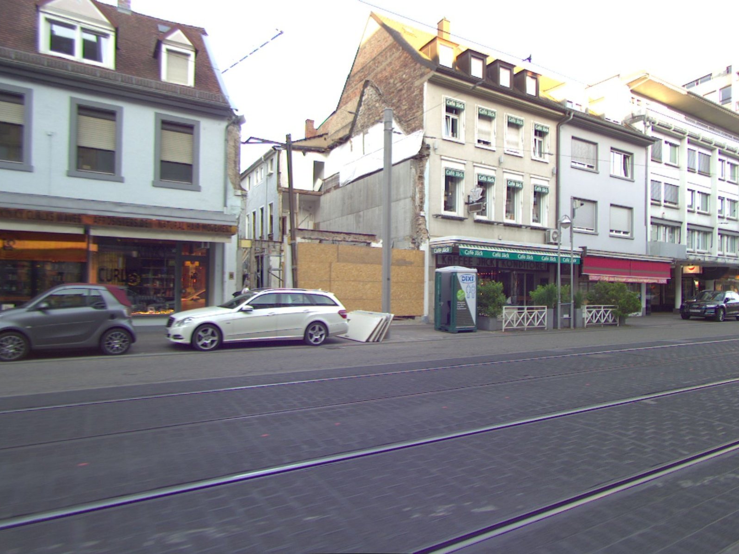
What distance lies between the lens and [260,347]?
1135 centimetres

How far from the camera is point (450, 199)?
851 inches

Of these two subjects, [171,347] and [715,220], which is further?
[715,220]

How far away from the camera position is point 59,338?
31.2 ft

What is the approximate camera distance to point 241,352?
10639 millimetres

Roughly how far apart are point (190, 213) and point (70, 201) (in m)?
2.96

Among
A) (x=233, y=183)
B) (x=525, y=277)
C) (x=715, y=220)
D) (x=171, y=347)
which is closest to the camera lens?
(x=171, y=347)

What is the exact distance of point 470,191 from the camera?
20.8 m

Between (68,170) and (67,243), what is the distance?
206 centimetres

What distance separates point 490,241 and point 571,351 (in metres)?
10.1

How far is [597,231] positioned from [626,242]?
2.93 meters

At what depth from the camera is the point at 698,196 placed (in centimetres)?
3440

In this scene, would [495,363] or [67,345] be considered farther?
[67,345]

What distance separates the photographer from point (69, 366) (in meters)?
8.40

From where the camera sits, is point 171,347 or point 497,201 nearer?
point 171,347

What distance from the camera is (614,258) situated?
24.8 metres

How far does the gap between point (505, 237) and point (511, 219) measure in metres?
1.17

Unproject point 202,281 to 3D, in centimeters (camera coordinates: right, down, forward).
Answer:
(-582, 15, 1581)

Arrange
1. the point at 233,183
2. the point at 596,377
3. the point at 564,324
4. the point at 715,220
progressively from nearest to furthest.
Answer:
1. the point at 596,377
2. the point at 233,183
3. the point at 564,324
4. the point at 715,220

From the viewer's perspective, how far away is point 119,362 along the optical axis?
890 cm

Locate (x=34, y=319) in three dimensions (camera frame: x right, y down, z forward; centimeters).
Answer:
(-685, 84, 926)

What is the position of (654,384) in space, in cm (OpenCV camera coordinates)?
(424, 153, 678)

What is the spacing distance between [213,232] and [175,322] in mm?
3705
